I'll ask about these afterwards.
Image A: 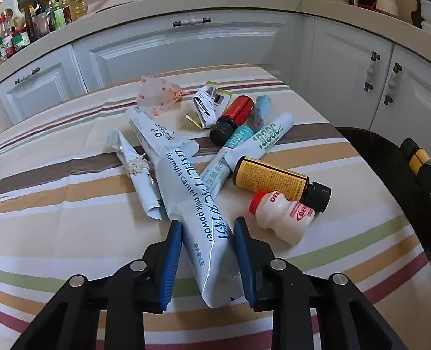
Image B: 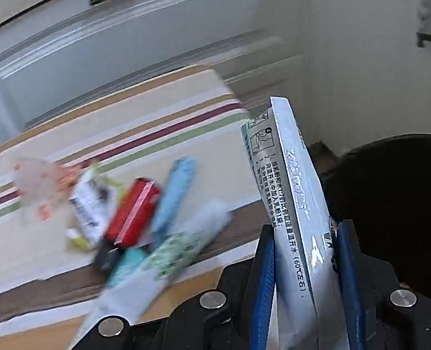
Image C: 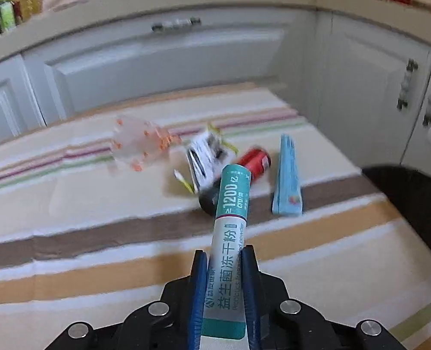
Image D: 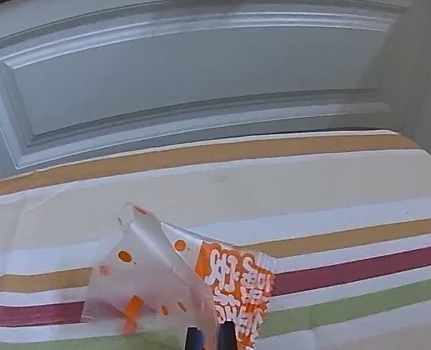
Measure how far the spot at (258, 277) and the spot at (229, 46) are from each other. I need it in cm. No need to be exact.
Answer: 43 centimeters
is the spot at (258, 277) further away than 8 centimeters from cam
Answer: yes
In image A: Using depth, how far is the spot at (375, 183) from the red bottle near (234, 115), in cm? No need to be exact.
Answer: 15 centimeters
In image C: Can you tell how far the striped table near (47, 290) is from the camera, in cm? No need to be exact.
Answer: 15 centimeters
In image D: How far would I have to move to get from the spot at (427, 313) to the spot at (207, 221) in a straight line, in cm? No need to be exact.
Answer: 12 centimeters
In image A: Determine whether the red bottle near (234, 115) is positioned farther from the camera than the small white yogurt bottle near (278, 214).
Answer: yes
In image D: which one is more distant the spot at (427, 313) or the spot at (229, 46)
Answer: the spot at (229, 46)
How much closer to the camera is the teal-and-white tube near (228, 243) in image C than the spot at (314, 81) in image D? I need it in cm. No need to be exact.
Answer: 45 centimeters
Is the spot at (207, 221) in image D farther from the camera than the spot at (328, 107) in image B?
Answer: no
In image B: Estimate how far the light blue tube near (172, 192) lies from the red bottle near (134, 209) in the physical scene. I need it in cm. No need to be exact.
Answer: 3 centimeters
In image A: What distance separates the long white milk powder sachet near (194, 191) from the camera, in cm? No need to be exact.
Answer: 13 centimeters
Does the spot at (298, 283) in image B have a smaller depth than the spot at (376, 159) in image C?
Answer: yes
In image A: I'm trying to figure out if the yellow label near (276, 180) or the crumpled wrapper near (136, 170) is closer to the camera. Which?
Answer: the yellow label
